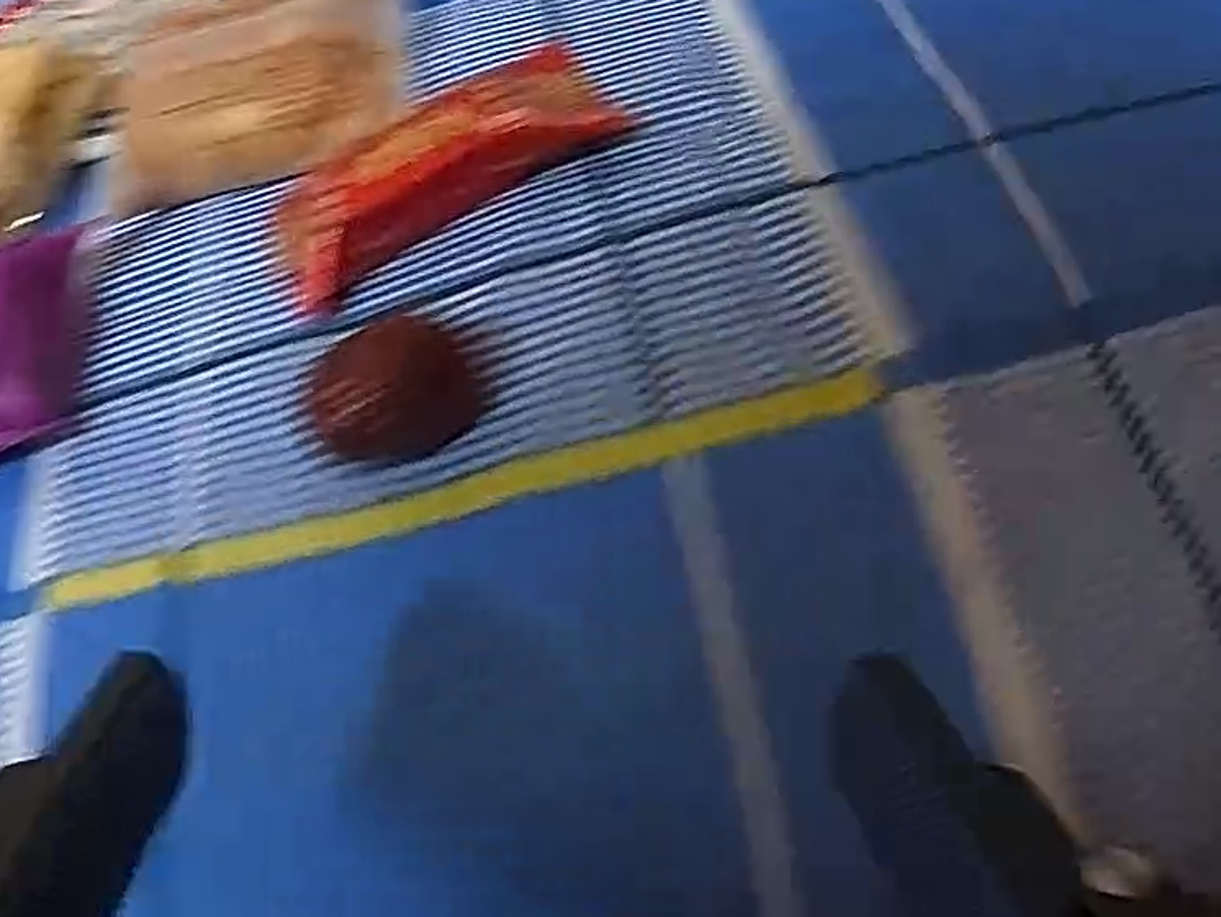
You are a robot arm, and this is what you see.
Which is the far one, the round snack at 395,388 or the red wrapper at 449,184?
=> red wrapper
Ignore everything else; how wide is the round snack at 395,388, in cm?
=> 3.3
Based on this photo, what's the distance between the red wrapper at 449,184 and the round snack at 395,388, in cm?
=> 5.6
